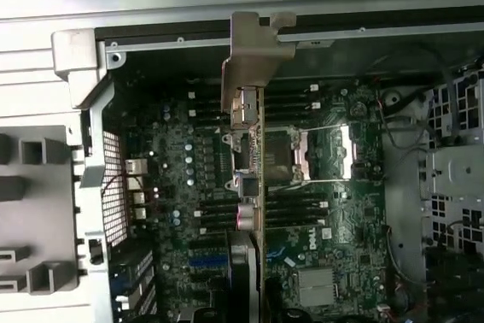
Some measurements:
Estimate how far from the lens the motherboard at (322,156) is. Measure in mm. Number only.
405
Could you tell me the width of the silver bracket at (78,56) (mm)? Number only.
38
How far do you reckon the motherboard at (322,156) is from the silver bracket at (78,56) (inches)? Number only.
11.0
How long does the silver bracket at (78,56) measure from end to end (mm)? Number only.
57
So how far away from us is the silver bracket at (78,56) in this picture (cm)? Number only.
24.9
